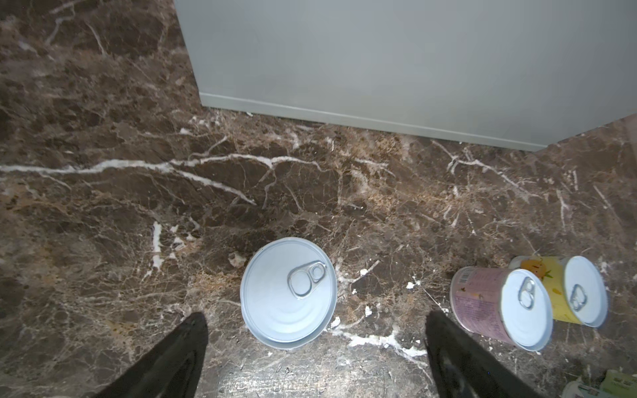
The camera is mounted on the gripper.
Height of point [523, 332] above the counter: 6.0 cm
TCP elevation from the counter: 14.0 cm
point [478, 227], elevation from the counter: 0.0 cm
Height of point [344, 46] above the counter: 10.6 cm
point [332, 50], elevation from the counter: 9.9 cm
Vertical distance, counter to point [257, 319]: 6.1 cm
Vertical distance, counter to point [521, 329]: 6.0 cm
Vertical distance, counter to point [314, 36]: 10.8 cm
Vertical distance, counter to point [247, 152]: 0.0 cm
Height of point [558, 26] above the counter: 16.2 cm
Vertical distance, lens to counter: 23.9 cm
